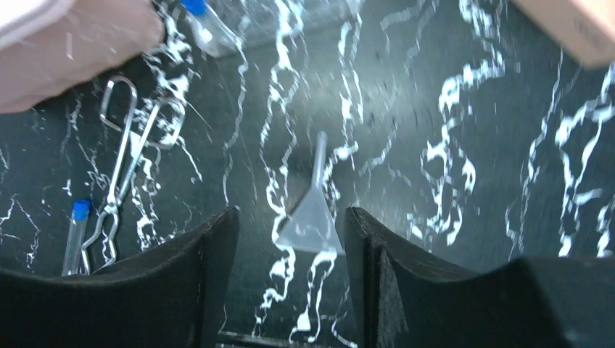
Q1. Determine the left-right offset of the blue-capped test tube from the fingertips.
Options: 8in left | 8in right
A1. 8in left

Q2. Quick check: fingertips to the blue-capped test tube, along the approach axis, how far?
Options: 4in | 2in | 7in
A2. 4in

